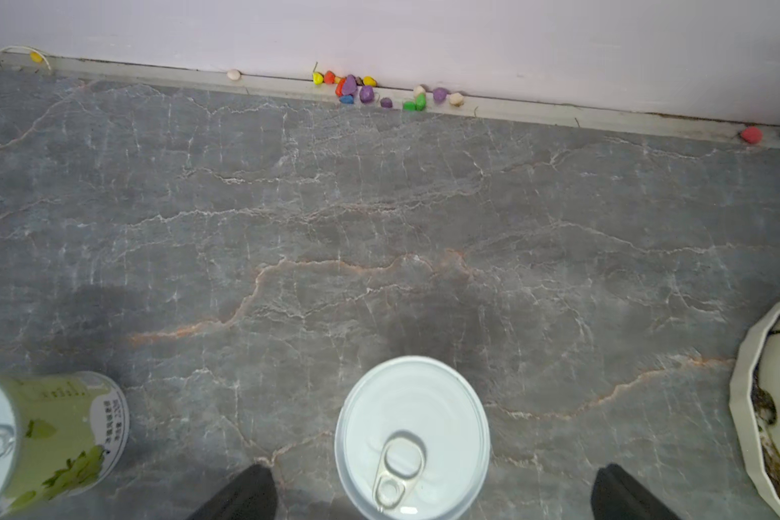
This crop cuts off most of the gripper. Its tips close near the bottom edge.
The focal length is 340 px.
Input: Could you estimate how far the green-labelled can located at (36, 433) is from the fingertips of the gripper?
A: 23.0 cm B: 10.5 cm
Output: A
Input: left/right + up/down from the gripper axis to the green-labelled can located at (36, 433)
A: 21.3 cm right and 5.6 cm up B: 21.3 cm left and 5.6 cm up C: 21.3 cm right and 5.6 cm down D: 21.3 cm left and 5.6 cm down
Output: D
